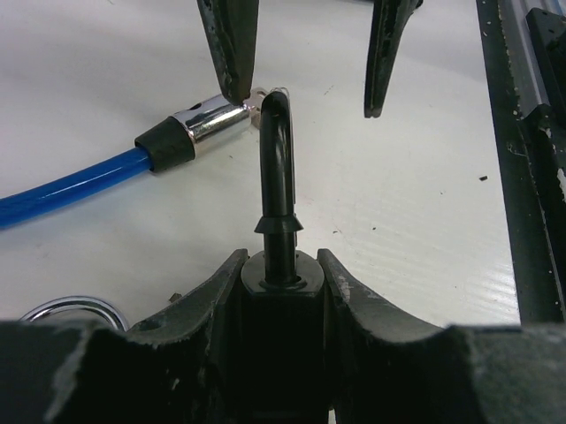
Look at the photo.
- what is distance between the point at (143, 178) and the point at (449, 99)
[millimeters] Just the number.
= 235
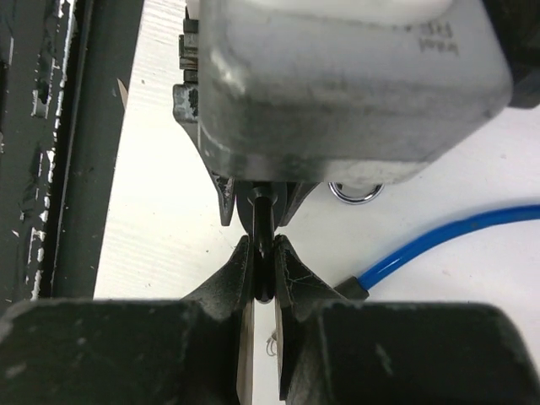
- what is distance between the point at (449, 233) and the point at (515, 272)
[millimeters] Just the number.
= 75
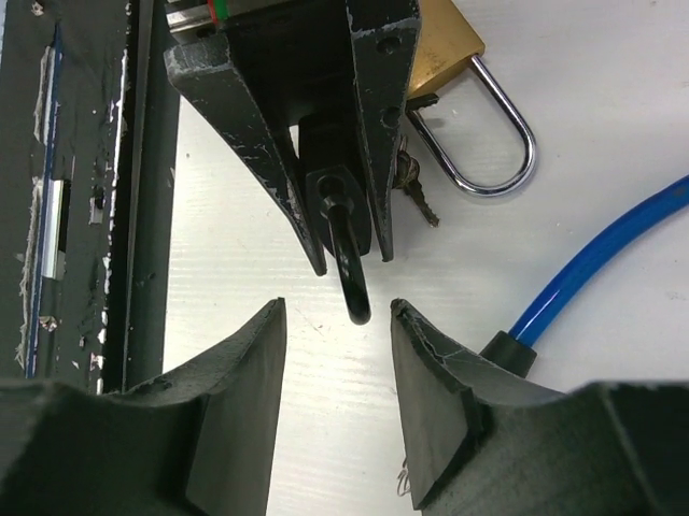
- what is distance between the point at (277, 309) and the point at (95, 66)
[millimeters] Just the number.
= 270
